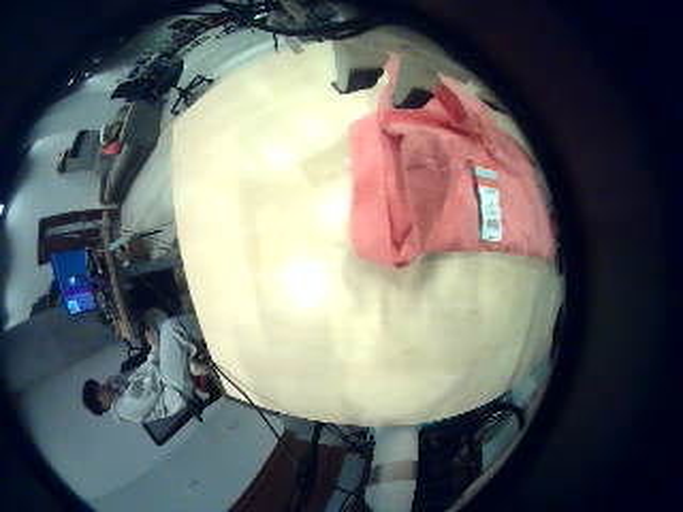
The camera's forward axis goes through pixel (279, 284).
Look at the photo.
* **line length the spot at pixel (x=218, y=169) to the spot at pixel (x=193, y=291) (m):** 0.250
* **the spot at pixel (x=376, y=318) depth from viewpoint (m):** 0.178
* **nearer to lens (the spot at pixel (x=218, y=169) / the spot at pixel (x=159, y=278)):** spot at pixel (x=218, y=169)
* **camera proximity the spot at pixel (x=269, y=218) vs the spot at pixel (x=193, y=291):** spot at pixel (x=269, y=218)
